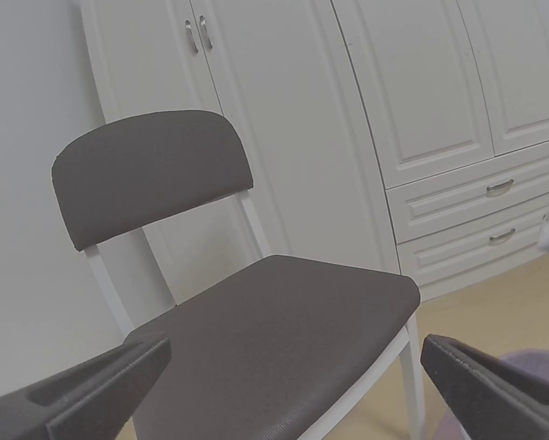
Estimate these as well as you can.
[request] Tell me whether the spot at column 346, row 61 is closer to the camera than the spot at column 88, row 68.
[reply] Yes.
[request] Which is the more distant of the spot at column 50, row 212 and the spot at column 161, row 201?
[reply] Probably the spot at column 50, row 212.
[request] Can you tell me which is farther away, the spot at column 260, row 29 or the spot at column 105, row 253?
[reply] Looks like the spot at column 105, row 253.
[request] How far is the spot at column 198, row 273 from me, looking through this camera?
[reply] The camera is 0.94 m from the spot at column 198, row 273.
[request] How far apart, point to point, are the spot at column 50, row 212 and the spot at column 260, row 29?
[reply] Around 0.87 m.
